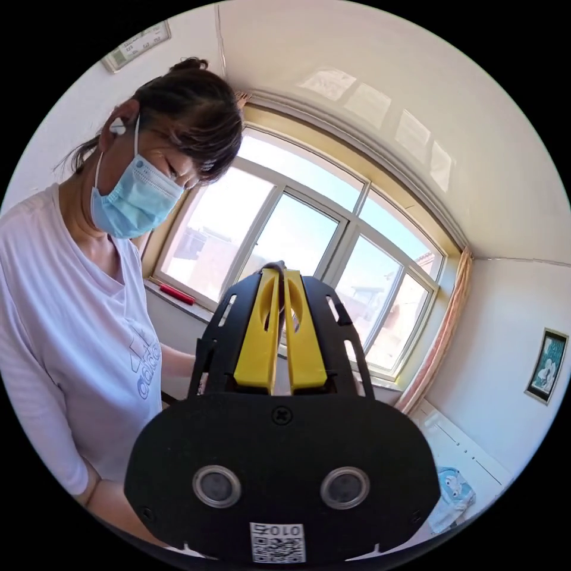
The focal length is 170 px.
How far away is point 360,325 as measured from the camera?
168.1cm

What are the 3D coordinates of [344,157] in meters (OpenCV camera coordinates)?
(0.608, -1.383, 1.334)

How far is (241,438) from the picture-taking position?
38 millimetres

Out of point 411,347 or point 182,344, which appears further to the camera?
point 411,347

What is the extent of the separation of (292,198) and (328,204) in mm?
353

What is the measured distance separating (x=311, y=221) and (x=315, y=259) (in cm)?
38.4

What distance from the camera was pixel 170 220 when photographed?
1.356 metres

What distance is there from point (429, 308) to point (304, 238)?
1936 millimetres

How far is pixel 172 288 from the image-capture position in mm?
1416

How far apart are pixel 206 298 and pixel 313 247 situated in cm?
113.3

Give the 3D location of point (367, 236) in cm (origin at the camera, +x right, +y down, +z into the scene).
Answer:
(85.9, -57.4, 155.8)

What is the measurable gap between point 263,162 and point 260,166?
5.07 inches

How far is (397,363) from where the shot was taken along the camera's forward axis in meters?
1.763

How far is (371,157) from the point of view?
117.4cm

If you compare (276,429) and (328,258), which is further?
(328,258)

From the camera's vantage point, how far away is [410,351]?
1.751 meters

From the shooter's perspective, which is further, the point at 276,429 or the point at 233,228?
the point at 233,228

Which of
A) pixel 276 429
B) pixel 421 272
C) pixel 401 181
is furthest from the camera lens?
pixel 421 272

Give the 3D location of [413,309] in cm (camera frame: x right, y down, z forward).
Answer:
(169.1, 23.6, 180.8)

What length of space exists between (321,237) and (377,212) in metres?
0.808

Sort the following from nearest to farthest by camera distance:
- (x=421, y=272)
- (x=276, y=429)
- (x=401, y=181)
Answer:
(x=276, y=429), (x=401, y=181), (x=421, y=272)

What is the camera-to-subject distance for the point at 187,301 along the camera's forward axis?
1366mm

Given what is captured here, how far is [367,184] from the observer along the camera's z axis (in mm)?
1484
